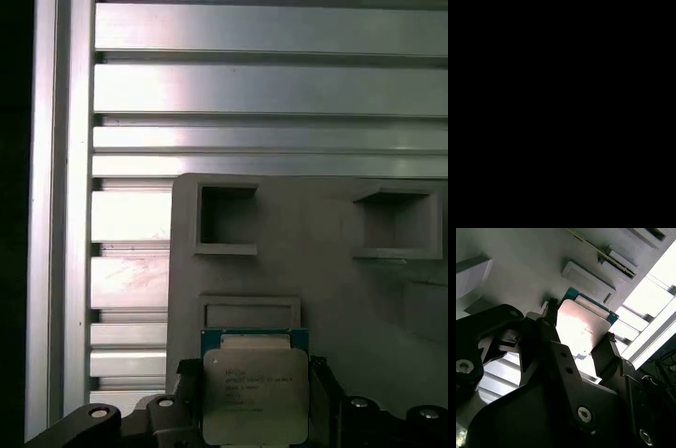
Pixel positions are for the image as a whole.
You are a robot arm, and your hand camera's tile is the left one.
Quick sanity check: the cpu @ (254, 393) more than 5.8 centimeters out from the camera?

yes

Quick sanity check: pixel (78, 123) more than 50 centimeters out from the camera?

no

Quick sanity check: pixel (400, 403) more than 10 centimeters out from the camera?

yes

Quick sanity check: pixel (296, 194) more than 31 centimeters out from the camera?

no

Quick sanity check: pixel (286, 26) more than 10 centimeters out from the camera?

yes

Quick sanity check: pixel (126, 208) more than 50 centimeters out from the camera?

no

Pixel (108, 382) is how far from the camera? Roughly is fine.

roughly 22 centimeters

What is the distance between pixel (296, 194) and the cpu @ (254, 393), measured point to point? Roughly is fine.

roughly 12 centimeters

